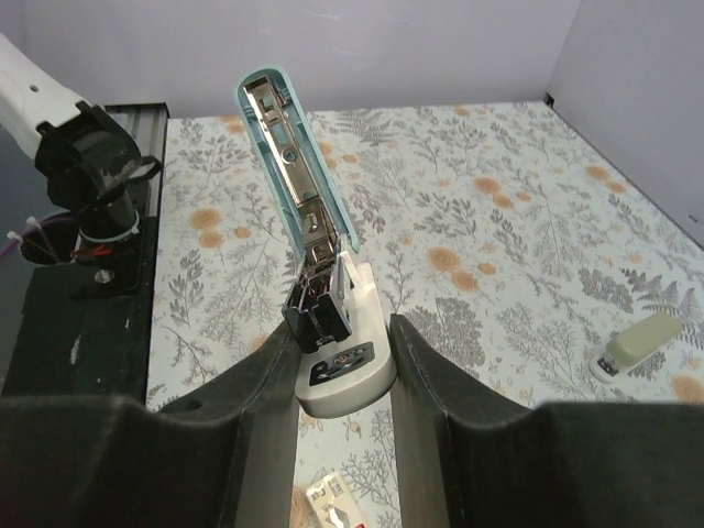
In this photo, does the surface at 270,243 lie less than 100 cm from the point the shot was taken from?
Yes
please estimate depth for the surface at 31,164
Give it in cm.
60.0 cm
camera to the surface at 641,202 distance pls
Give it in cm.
64.6 cm
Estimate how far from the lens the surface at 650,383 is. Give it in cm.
43.5 cm
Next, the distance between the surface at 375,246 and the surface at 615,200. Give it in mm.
390 mm
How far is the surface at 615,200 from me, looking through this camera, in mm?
645 mm
